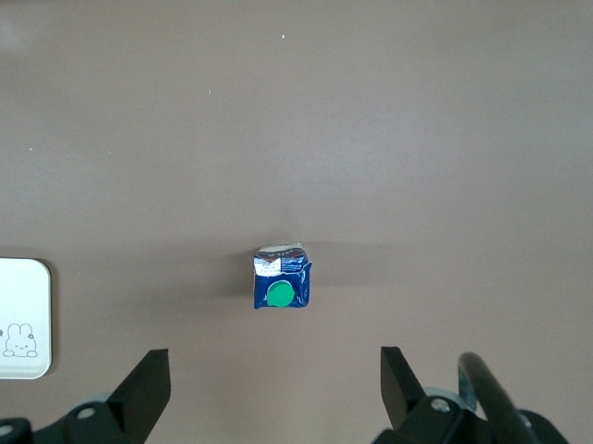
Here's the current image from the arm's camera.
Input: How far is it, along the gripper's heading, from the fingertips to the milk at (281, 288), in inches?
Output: 10.6
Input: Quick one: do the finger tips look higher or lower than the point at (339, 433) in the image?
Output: higher
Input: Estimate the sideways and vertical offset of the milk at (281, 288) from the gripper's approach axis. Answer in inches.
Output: 0.3 to the left, 2.0 down
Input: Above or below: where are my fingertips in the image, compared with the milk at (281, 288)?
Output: below
